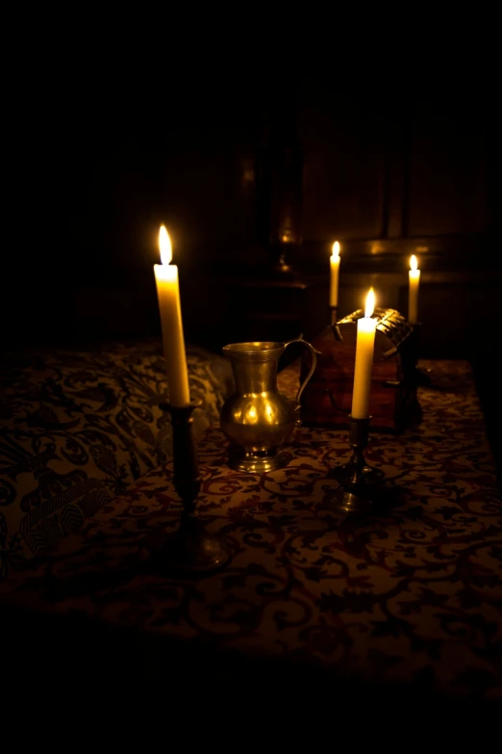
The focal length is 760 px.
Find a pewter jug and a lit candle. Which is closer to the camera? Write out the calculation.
Pewter jug: pixel (260, 405), depth ≈ 96.9 cm
Lit candle: pixel (171, 324), depth ≈ 71.7 cm
Compare the depths: 71.7 < 96.9
Closer: lit candle
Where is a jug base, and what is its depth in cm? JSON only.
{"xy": [257, 460], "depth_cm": 100.6}
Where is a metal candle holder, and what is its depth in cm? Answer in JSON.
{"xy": [188, 489], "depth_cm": 74.5}
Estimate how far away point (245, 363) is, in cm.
96.1
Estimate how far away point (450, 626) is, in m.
0.68
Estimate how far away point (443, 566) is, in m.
0.76
